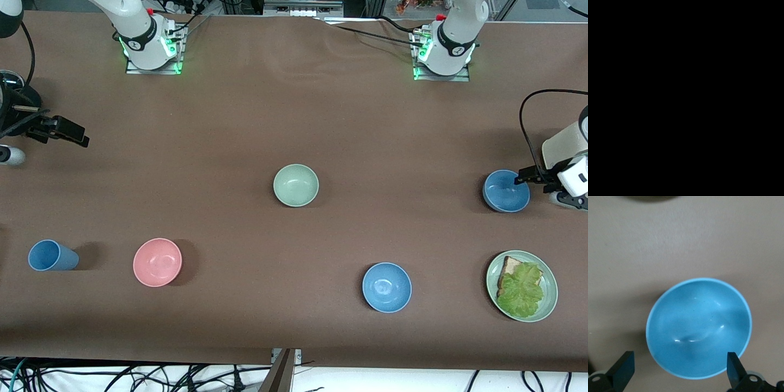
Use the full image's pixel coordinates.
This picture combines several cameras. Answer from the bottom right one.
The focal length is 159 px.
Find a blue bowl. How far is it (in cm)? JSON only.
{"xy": [699, 327], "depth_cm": 25.1}
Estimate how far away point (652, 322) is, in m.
0.208
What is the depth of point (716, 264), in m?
0.237
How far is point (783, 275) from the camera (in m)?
0.258
